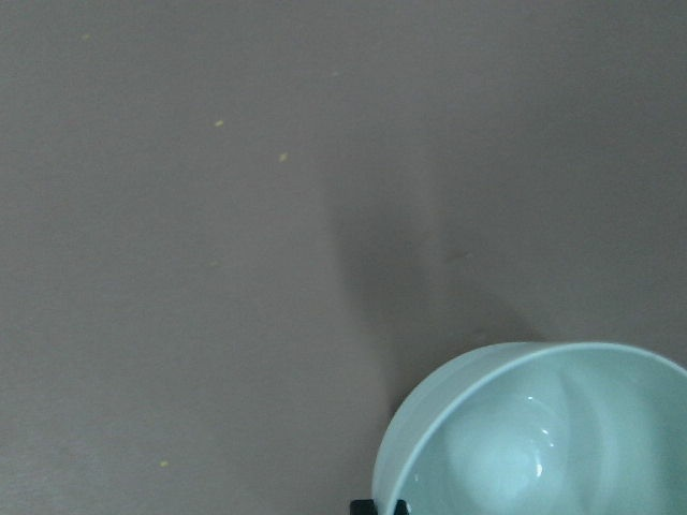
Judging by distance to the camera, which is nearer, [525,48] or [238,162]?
[238,162]

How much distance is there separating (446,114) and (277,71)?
0.07 m

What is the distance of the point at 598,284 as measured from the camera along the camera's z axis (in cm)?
24.2

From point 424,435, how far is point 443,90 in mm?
140

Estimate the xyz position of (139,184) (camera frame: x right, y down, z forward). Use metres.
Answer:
(-0.078, -0.029, 0.190)

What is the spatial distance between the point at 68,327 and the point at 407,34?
179mm

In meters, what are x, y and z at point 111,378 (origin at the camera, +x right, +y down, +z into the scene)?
(-0.091, 0.047, 0.195)

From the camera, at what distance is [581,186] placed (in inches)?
9.20

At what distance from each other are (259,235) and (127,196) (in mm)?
52

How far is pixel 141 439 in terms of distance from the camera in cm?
20.1

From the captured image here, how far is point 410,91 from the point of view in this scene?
0.689ft

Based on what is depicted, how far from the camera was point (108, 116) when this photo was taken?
185mm

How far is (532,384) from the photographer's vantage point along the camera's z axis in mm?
208

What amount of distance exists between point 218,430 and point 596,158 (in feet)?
0.69

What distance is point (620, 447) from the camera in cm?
19.8

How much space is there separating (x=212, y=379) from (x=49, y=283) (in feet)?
0.23

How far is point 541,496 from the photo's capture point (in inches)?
8.24

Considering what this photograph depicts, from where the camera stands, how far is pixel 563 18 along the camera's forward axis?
222 mm

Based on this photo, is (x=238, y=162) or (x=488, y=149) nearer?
(x=238, y=162)

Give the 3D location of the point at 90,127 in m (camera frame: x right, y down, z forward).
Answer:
(-0.094, -0.049, 0.184)

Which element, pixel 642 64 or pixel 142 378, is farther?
pixel 642 64
